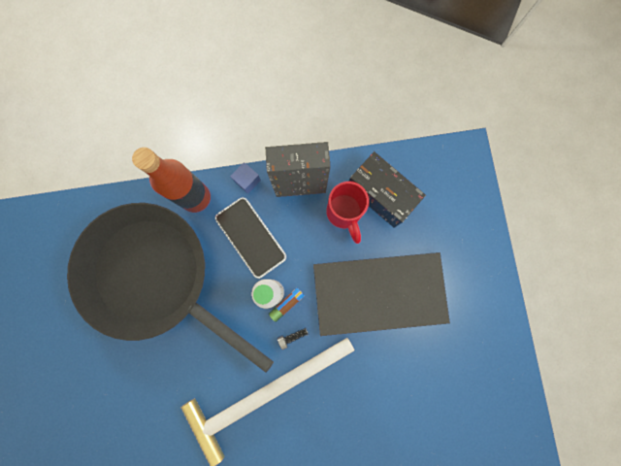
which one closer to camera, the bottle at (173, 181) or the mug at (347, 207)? the bottle
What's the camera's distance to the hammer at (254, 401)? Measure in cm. approx. 66.5 centimeters
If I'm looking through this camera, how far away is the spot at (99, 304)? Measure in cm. approx. 69.8 centimeters
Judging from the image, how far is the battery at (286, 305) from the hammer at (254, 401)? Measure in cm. approx. 17.1 centimeters
